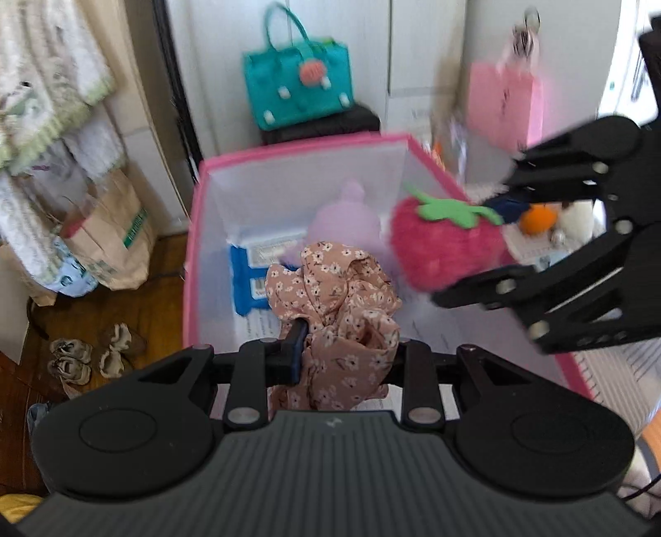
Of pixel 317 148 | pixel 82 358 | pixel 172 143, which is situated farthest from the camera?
pixel 172 143

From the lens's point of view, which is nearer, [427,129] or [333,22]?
[333,22]

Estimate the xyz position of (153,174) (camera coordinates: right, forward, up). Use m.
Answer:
(-0.667, 0.989, 0.303)

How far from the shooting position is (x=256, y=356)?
93 millimetres

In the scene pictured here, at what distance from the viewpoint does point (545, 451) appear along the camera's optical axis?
3.8 centimetres

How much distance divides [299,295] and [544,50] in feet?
3.28

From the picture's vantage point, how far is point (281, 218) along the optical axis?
307 mm

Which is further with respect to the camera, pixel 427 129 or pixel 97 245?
pixel 427 129

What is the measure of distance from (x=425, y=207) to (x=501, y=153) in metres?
1.03

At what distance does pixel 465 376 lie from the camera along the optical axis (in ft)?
0.26

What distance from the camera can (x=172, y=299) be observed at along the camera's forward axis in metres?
1.01

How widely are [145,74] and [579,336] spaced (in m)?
1.17

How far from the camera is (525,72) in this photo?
2.242 feet

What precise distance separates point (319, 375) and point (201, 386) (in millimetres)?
43

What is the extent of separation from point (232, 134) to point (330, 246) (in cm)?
91.0

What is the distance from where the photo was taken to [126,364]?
80.1cm

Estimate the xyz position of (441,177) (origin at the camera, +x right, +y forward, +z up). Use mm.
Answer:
(89, 235, 63)

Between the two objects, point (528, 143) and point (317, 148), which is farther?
point (528, 143)

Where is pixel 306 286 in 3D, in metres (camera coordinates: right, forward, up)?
(-0.012, 0.149, -0.015)

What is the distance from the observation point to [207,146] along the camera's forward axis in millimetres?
906

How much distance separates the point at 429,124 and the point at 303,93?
0.65 metres

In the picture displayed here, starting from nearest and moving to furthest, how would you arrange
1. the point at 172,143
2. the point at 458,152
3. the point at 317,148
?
the point at 317,148, the point at 172,143, the point at 458,152

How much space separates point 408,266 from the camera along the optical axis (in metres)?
0.15
